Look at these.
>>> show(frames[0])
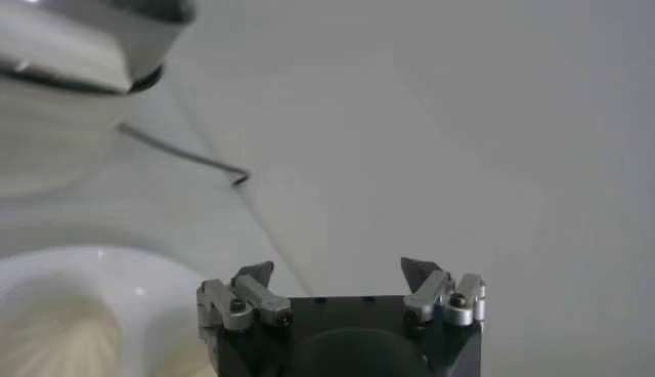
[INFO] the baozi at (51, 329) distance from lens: 243 mm.
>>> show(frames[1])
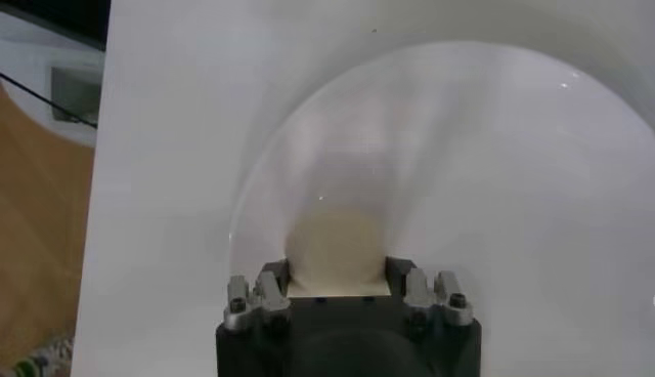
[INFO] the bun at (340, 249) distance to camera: 223 mm.
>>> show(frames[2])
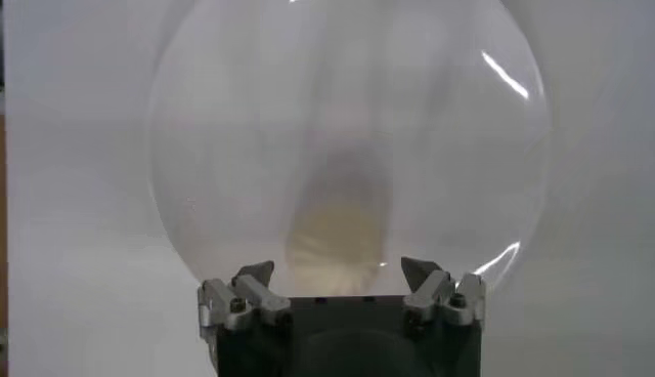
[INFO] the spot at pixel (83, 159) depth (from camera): 270 mm.
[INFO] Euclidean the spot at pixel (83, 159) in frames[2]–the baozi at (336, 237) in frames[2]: 215 mm.
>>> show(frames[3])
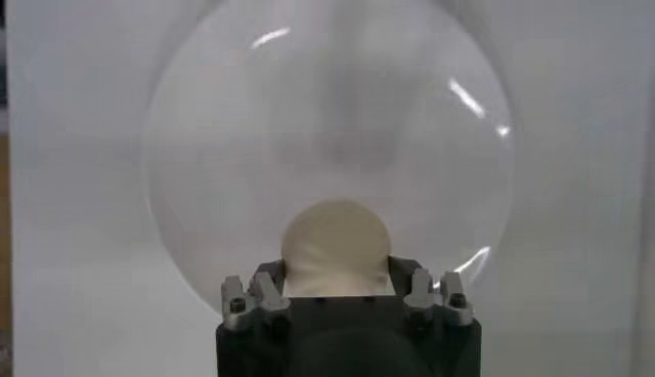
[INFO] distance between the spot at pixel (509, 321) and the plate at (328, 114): 271 mm.
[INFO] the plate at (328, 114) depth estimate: 304 mm.
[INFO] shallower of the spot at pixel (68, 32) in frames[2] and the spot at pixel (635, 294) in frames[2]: The spot at pixel (68, 32) in frames[2].
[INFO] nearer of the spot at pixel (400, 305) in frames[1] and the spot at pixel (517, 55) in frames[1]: The spot at pixel (400, 305) in frames[1].
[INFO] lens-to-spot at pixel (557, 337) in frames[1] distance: 250 mm.
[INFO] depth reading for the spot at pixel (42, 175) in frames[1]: 1026 mm.
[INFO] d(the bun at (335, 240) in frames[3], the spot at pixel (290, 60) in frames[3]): 166 mm.
